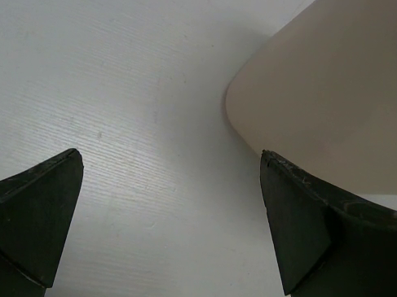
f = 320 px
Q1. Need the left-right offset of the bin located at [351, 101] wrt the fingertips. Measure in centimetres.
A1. The side offset from the fingertips to the bin located at [351, 101] works out to 13.4 cm right.

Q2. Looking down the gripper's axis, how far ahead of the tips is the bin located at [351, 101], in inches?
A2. Along where the gripper points, the separation between its tips and the bin located at [351, 101] is 3.3 in.

